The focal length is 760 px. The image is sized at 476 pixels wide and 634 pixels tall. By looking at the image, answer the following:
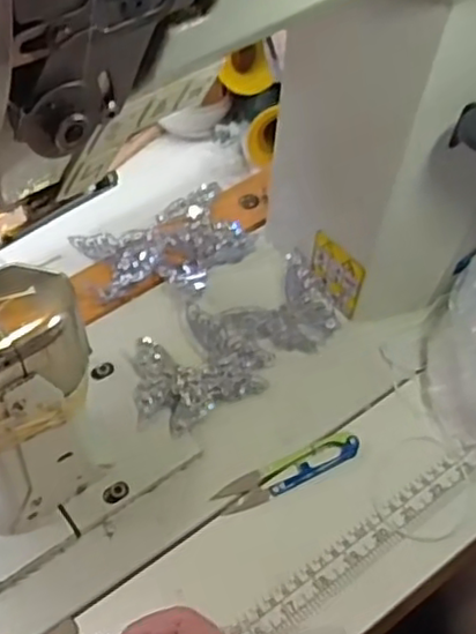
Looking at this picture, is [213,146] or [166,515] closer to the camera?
[166,515]

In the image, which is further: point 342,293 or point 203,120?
point 203,120

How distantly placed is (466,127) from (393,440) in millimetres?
210

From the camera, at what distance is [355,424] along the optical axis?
21.01 inches

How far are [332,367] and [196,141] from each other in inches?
12.39

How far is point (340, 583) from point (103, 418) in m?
0.189

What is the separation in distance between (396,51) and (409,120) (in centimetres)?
3.8

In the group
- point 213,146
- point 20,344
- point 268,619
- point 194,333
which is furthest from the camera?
point 213,146

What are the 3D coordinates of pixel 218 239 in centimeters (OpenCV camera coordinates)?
(-1.6, -6.1, 61.7)

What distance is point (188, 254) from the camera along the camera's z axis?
0.609m

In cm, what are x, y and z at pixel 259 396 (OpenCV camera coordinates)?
(1.5, 5.7, 54.1)

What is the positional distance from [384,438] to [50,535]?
23.3 cm

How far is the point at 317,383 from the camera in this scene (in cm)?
55.3

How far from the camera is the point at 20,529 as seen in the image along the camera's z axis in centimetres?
46.1

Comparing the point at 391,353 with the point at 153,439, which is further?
the point at 391,353

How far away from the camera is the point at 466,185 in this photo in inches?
19.59

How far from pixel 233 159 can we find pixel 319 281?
205 millimetres

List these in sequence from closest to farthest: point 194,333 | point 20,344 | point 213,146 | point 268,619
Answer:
1. point 20,344
2. point 268,619
3. point 194,333
4. point 213,146

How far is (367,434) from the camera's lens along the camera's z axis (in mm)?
529

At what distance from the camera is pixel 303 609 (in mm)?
445

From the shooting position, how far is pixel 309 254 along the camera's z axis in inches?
23.07

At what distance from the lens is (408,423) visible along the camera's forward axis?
0.537 m

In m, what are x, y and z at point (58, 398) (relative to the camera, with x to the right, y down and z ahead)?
(-0.093, 0.043, 0.390)
